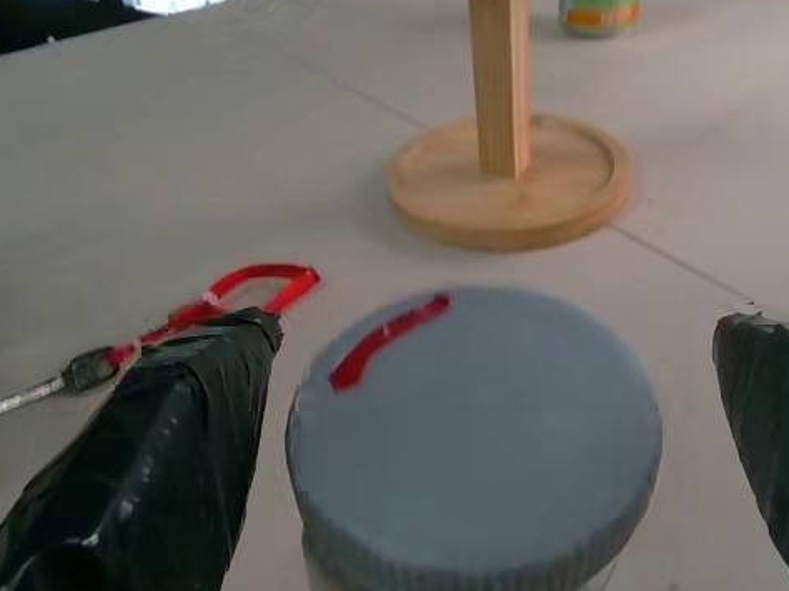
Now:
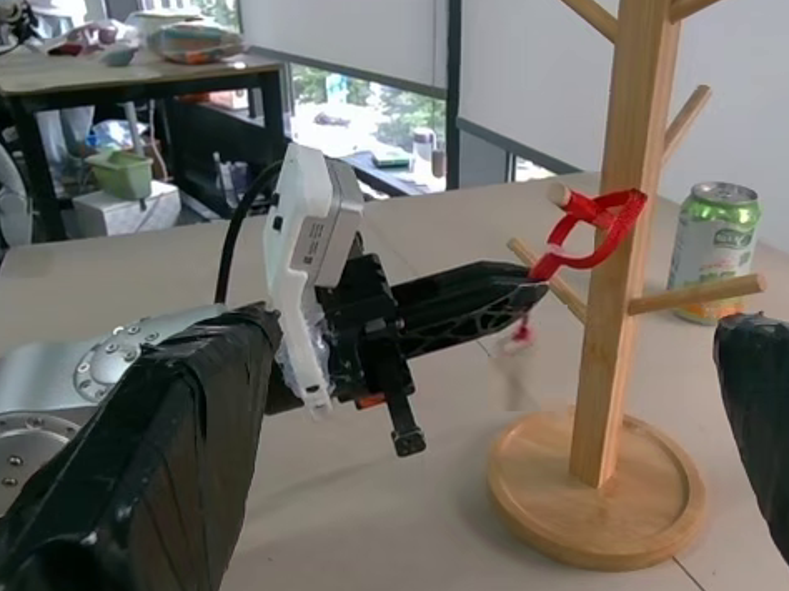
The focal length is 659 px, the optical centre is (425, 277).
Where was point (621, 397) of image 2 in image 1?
[523, 53]
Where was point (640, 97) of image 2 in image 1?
out of view
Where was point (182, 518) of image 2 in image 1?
on the gripper
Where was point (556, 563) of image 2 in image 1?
[482, 254]
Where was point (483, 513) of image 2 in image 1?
[393, 230]
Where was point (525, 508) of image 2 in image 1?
[437, 209]
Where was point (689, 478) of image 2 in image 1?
[611, 150]
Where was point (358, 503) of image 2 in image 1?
[248, 252]
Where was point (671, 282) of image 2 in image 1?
out of view
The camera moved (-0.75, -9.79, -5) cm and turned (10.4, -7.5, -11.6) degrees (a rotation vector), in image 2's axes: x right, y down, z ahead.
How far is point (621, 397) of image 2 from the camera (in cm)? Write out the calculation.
Same point in image 1: (523, 53)
Lens distortion: small
Without the rotation = (523, 53) rotated by (-10.4, 7.5, 11.6) degrees = (638, 207)
Parallax in y = 207 - 397 = -190 px
Pixels from centre = 207 - 277 = -70 px
Depth = (focal length × move down - pixels from centre × move ahead) / parallax = (659 × (-9.79) - (-70) × (-5)) / (-190) = (-6451.61 - 350) / (-190) = -6801.61 / (-190) = 35.8 cm
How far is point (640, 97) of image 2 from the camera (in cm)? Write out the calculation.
Same point in image 1: out of view, so can't triangulate
Estimated depth ≈ 29.4 cm
